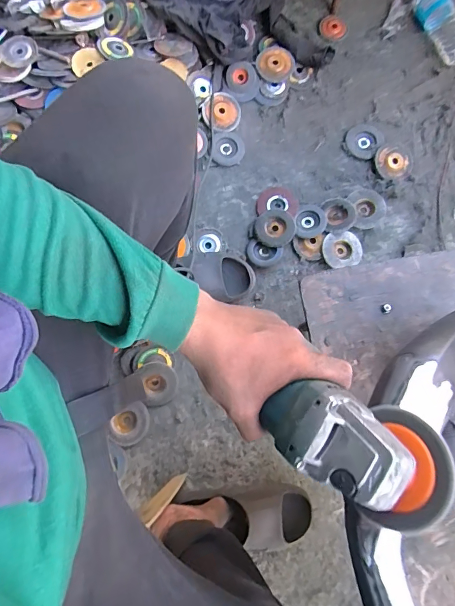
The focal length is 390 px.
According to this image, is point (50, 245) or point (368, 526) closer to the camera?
point (50, 245)

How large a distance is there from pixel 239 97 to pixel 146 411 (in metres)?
0.804

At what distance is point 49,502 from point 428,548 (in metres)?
0.383

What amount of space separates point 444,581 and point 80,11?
4.084 feet

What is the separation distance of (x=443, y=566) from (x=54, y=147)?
1.867 ft

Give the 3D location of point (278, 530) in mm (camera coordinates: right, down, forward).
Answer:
(98, 435, 763)

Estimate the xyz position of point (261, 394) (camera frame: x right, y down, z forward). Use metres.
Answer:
(0.028, 0.074, 0.315)

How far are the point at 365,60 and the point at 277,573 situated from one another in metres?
1.230

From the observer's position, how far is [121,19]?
0.918m

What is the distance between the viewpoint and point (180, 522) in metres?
0.658

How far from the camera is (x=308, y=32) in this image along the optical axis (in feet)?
3.240

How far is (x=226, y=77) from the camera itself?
957 millimetres

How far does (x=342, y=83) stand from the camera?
3.207ft

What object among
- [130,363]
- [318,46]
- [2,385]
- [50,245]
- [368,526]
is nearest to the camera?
[2,385]

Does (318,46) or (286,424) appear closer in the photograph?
(286,424)

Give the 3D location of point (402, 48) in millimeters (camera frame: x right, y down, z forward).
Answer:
(467, -681, 997)

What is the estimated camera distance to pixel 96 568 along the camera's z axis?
0.329m

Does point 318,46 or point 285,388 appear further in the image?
point 318,46

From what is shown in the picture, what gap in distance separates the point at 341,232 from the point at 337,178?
5.79 inches

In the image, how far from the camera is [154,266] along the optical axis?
306 millimetres

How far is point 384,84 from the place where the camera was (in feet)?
3.201

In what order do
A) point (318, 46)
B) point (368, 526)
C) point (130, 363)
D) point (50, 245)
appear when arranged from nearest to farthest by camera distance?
1. point (50, 245)
2. point (368, 526)
3. point (130, 363)
4. point (318, 46)

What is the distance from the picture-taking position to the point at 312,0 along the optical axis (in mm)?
1042
